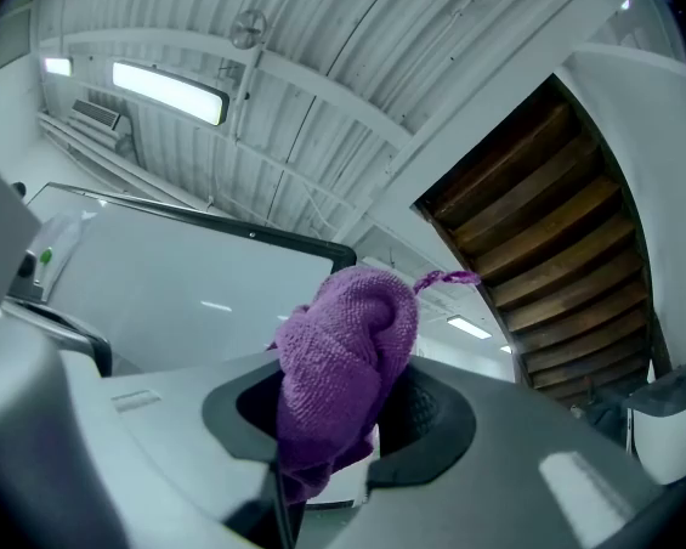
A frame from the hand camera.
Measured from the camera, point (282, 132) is 40.3 in away.
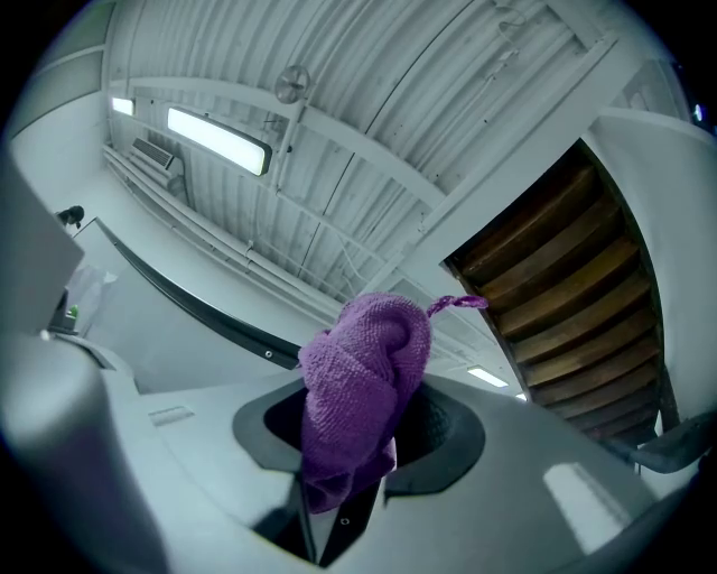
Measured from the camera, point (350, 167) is 39.1 in away.
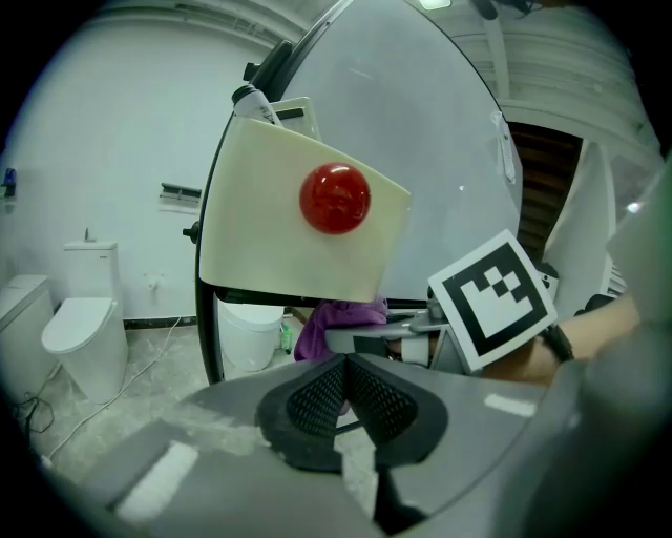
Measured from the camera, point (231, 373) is 31.7 in away.
